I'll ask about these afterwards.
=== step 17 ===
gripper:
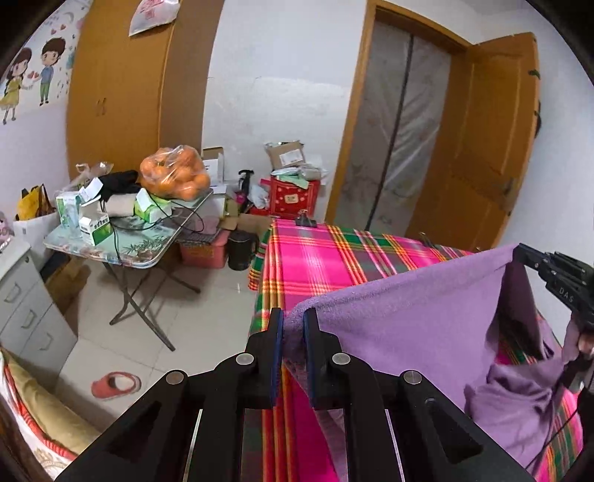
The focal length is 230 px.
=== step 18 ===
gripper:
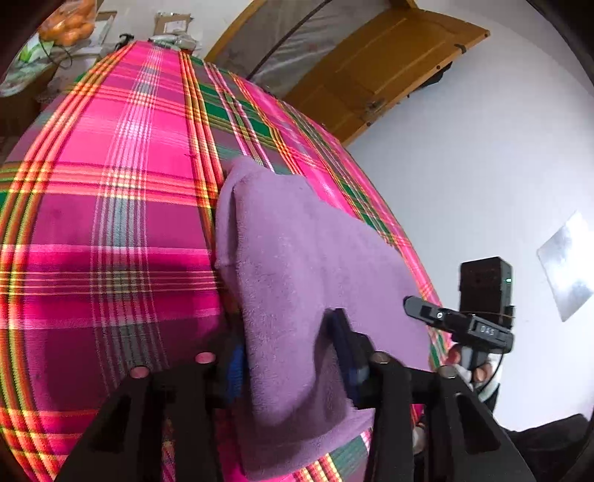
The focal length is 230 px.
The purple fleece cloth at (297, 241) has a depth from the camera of 0.136 m.
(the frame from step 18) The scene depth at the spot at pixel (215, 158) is 0.192 m.
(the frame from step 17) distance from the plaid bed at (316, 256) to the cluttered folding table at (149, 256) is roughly 0.440 m
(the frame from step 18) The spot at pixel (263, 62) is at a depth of 1.369 m.
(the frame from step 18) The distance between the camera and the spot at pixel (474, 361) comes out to 0.190 m.
